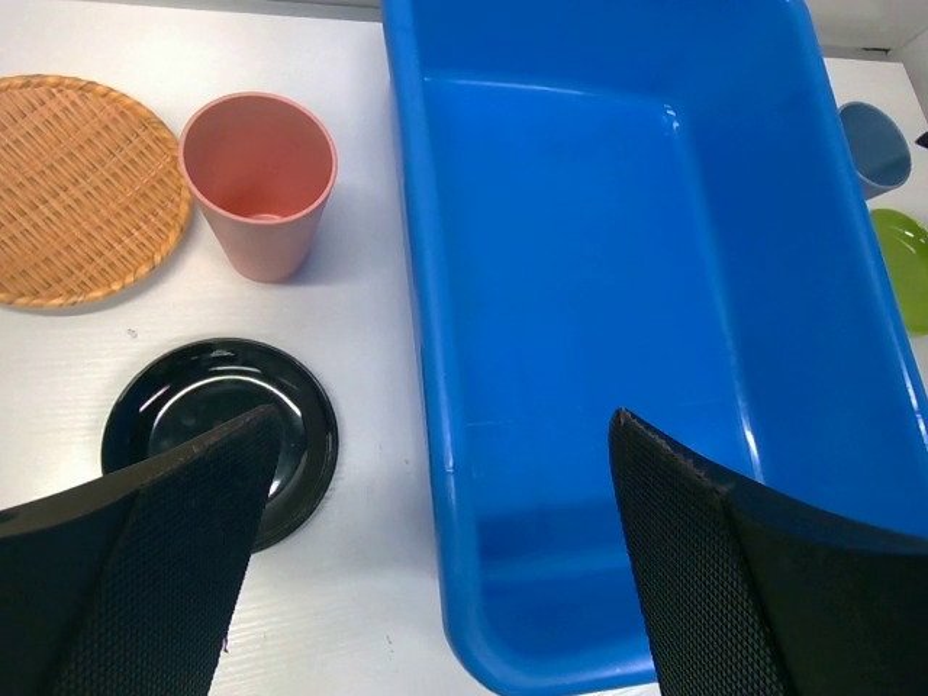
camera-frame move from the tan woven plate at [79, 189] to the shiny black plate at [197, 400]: 0.09 m right, 0.15 m down and 0.01 m back
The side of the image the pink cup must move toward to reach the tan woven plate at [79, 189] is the left.
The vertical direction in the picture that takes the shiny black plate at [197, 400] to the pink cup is up.
